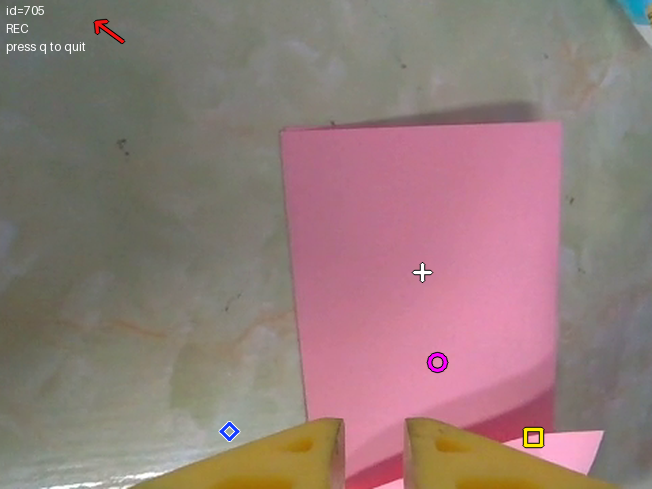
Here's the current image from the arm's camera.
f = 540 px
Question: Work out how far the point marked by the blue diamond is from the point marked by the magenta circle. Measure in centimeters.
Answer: 7 centimeters

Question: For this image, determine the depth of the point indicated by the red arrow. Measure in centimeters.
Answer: 11 centimeters

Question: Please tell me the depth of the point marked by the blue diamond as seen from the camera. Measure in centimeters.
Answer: 13 centimeters

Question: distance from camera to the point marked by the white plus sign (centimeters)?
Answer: 16 centimeters

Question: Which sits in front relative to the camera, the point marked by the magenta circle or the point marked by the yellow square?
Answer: the point marked by the magenta circle

